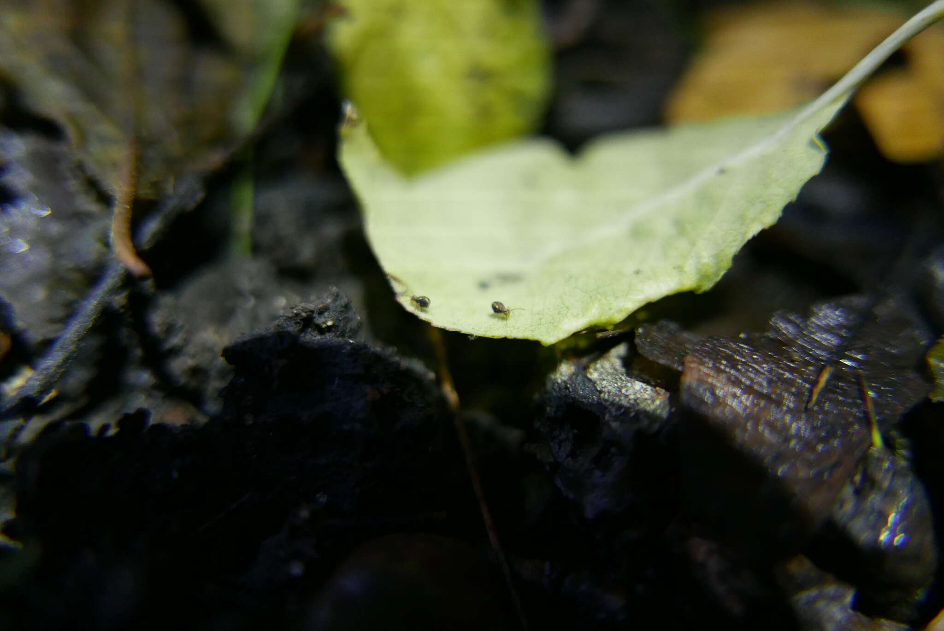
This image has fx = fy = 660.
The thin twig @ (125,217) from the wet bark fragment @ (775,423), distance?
40 mm

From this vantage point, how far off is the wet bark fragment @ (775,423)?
33 mm

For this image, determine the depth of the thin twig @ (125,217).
41 mm

